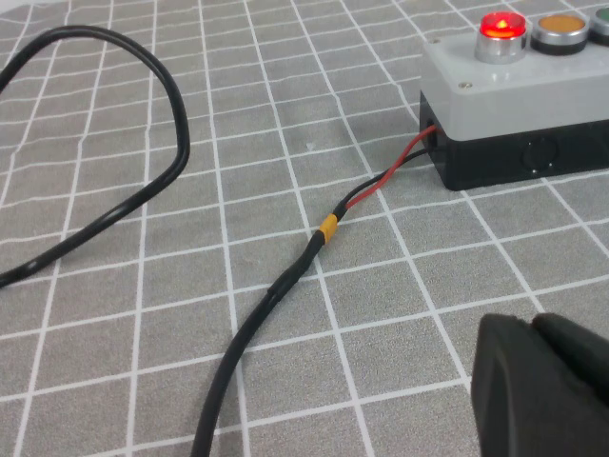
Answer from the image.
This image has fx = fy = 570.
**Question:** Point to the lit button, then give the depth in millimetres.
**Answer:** (502, 29), 314 millimeters

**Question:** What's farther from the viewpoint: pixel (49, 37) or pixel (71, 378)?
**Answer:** pixel (49, 37)

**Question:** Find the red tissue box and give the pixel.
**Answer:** not found

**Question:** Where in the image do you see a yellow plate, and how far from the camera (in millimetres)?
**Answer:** not in view

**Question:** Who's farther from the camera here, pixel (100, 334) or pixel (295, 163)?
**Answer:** pixel (295, 163)

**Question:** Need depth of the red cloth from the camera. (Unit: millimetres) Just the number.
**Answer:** red cloth not found

